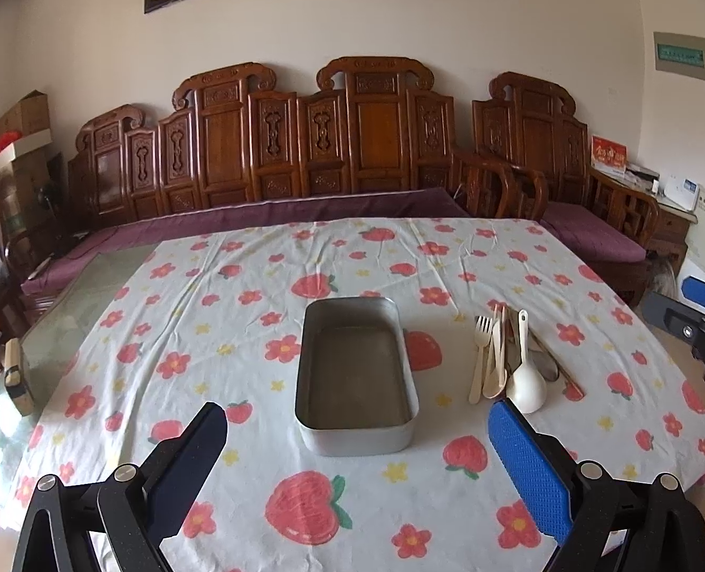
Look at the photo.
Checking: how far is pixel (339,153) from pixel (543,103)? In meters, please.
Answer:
1.076 meters
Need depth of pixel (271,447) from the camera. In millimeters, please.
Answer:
312 millimeters
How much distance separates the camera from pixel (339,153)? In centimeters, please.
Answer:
135.1 centimeters
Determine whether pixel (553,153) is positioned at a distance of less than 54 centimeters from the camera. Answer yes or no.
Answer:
no
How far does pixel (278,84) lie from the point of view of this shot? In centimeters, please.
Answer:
126.1 centimeters
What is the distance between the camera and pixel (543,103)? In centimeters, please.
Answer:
124.2 centimeters
